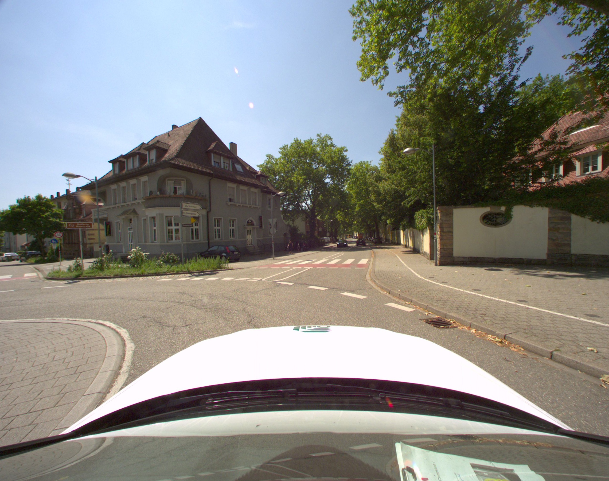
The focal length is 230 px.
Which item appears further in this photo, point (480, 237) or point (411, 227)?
point (411, 227)

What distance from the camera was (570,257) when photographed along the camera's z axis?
8.89 meters

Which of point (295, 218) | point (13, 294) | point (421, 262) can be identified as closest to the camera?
point (13, 294)

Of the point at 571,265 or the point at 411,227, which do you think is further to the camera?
the point at 411,227

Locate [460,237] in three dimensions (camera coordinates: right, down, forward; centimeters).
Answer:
(718, -6, 1078)

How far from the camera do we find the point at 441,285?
6491 millimetres

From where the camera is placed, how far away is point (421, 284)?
22.3 ft

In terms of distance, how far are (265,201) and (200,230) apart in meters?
13.0

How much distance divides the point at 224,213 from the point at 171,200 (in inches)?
222

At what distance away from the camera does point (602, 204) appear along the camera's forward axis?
8.27 meters

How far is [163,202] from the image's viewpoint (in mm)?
18944

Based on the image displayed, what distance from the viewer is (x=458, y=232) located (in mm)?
10783

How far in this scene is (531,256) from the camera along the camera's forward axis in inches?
381

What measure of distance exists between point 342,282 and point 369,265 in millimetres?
5054

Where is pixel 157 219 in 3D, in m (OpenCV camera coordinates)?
(-12.54, -1.64, 18.91)

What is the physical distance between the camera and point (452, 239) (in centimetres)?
1078

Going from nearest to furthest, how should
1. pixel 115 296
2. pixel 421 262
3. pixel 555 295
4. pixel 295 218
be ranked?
1. pixel 555 295
2. pixel 115 296
3. pixel 421 262
4. pixel 295 218

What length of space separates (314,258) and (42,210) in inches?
1498

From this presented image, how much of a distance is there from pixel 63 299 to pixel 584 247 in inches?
722

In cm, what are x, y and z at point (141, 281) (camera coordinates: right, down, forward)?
(-748, 187, 1017)

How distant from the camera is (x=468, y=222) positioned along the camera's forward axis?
10.7 m

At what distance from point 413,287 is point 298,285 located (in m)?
3.56
